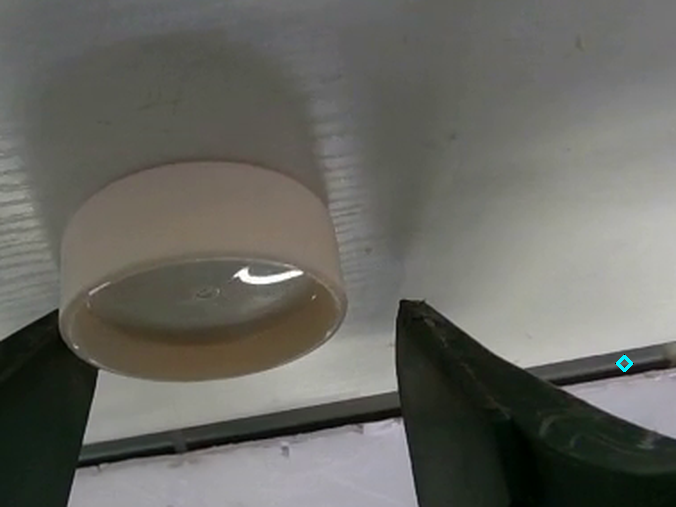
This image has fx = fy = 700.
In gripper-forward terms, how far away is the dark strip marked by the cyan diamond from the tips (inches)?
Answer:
0.9
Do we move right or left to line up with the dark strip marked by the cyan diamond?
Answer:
right
